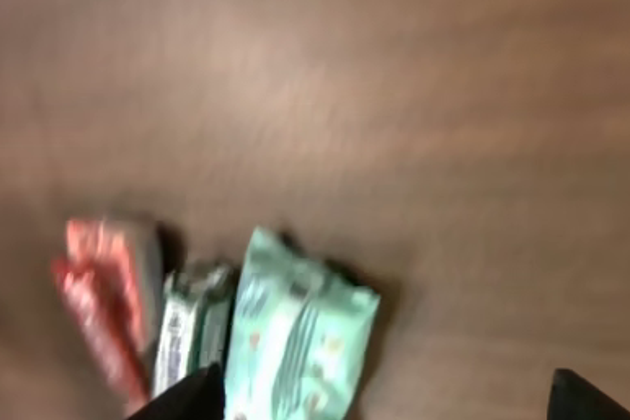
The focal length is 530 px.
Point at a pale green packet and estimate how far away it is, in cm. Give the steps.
Position in the image: (304, 314)
Edge pixels: (231, 341), (363, 360)
Size in pixels = √((363 - 231)² + (360 - 341)²) = 133 px
True size ≈ 6.6 cm
Depth = focal length · true size / size in pixels = 530 · 6.6 / 133 = 26.3 cm
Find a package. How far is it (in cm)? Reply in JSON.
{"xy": [199, 288], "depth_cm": 28.4}
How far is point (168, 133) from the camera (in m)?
0.305
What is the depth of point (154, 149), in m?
0.312
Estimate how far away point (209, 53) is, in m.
0.284
